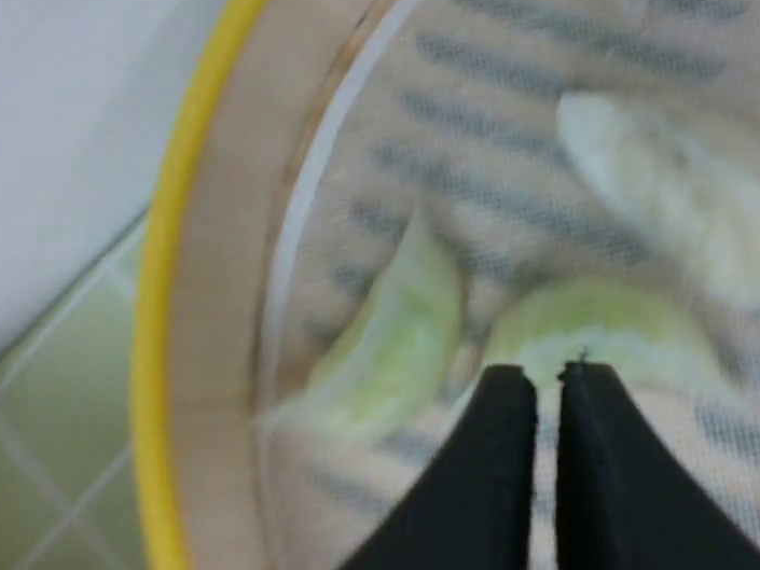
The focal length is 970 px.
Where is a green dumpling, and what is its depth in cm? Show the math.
Position in the image: (606, 332)
Edge pixels: (490, 333), (709, 340)
Span in pixels = √((709 - 490)² + (340 - 333)²) = 219 px
Physical span ≈ 4.6 cm
Depth = focal length × physical span / span in pixels = 970 × 4.6 / 219 = 20.4 cm
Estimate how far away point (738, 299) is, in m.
0.203
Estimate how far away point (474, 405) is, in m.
0.102
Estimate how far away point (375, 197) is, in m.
0.217
